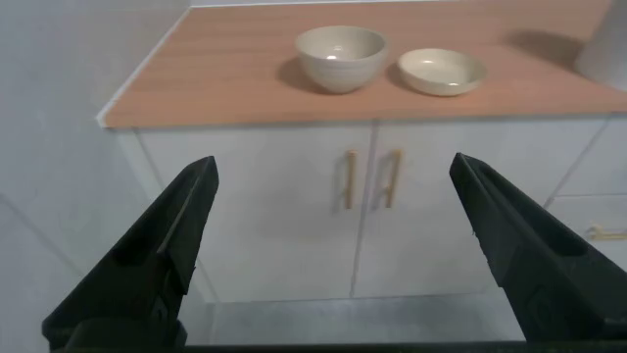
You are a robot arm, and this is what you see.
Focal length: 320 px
Query: Depth of the surface at (225,78) from the viewer?
a. 13 centimeters
b. 6 centimeters
c. 54 centimeters
d. 27 centimeters
Result: c
Query: Which is nearer to us in this shot, the surface at (21,332) or the surface at (513,75)?
a. the surface at (513,75)
b. the surface at (21,332)
Result: b
Query: Give me the depth of the surface at (233,327).
a. 191 centimeters
b. 97 centimeters
Result: b
Query: Let me know the depth of the surface at (351,93).
a. 30 centimeters
b. 51 centimeters
Result: b
Query: Estimate how far from the lens the surface at (278,42) is.
a. 34 centimeters
b. 17 centimeters
c. 68 centimeters
d. 8 centimeters
Result: c
Query: How far away from the viewer does the surface at (313,244) sit?
a. 47 centimeters
b. 74 centimeters
Result: b
